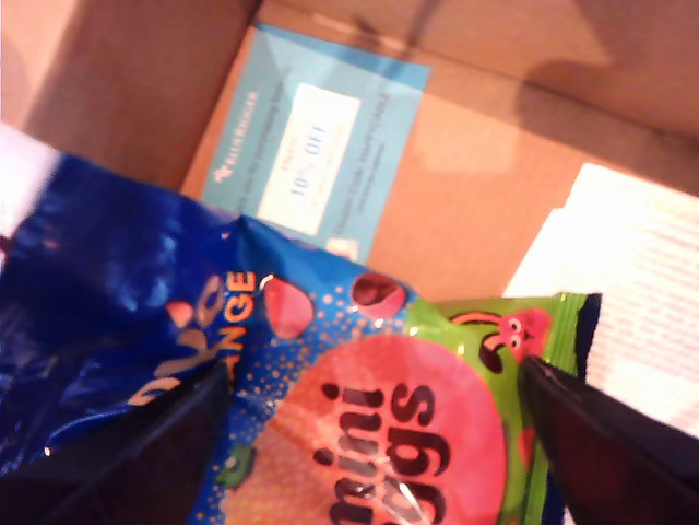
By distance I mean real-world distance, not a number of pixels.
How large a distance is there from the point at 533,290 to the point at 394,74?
0.078 metres

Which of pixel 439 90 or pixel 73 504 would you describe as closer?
pixel 73 504

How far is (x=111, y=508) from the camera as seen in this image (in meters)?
0.084

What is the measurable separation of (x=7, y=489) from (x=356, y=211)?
0.111 m

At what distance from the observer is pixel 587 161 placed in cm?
14.5

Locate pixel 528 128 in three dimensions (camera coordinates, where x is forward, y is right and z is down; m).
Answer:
(0.147, 0.051, -0.041)

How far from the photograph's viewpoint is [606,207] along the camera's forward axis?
14.3cm

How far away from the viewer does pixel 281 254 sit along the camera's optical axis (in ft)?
0.414

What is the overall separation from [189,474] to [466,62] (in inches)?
5.26

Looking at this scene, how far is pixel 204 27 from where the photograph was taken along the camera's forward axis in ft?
0.468

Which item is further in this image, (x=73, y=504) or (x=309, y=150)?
(x=309, y=150)

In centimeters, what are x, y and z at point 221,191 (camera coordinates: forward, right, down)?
(16.0, -4.4, -2.5)

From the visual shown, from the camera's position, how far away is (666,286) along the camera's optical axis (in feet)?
0.460

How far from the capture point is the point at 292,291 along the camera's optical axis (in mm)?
125

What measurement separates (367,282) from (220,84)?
0.282 feet

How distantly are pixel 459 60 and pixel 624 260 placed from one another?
0.250 ft

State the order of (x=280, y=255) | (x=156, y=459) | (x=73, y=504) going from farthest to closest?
(x=280, y=255)
(x=156, y=459)
(x=73, y=504)

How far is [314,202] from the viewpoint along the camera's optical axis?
15.6 cm

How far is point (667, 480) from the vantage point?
0.257 feet

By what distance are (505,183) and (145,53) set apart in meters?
0.104

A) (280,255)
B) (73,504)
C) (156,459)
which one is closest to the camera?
(73,504)

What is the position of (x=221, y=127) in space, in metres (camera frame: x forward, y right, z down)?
(0.161, -0.044, -0.046)

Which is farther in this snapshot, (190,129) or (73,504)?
(190,129)
